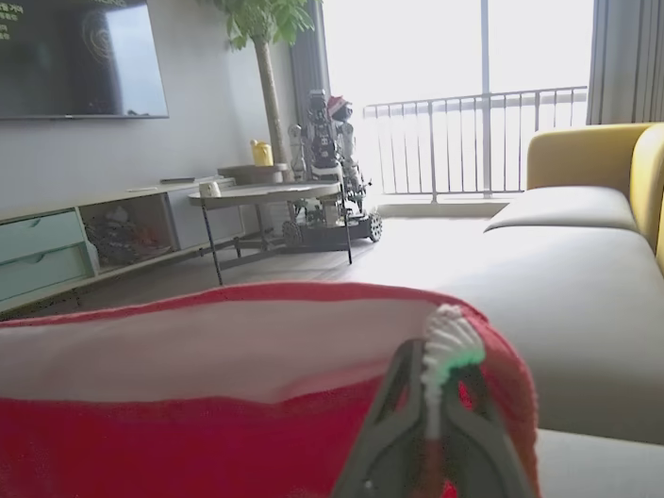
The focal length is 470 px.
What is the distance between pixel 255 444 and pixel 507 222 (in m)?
1.639

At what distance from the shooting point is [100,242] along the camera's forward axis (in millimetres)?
2433

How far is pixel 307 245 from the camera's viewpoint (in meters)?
2.924

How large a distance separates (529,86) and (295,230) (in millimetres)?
1848

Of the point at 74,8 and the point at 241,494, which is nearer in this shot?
the point at 241,494

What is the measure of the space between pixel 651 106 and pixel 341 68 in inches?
86.64

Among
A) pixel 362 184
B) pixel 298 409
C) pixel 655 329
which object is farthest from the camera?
pixel 362 184

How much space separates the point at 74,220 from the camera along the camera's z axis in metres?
2.129

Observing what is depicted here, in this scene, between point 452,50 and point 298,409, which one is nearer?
point 298,409

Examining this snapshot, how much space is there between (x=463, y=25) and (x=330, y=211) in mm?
1611

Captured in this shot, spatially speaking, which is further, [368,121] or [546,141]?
[368,121]

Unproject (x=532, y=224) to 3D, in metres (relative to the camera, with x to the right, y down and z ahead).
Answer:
(0.708, -0.092, 1.568)

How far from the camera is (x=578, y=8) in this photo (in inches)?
108.73

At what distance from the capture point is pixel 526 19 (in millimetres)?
2956

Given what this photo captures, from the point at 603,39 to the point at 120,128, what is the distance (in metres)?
2.756

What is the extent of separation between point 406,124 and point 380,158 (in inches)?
13.56

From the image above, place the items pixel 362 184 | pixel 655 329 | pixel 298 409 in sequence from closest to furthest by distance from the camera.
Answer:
pixel 298 409, pixel 655 329, pixel 362 184

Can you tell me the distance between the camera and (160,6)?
2.791 meters

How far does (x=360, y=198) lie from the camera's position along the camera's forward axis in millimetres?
2896

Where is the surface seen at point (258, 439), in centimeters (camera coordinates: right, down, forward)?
(-2.2, 5.8, 14.5)

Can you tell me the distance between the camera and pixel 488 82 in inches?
125.31

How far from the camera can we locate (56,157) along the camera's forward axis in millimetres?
2390

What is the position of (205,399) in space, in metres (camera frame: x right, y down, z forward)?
(-0.037, 0.045, 0.148)
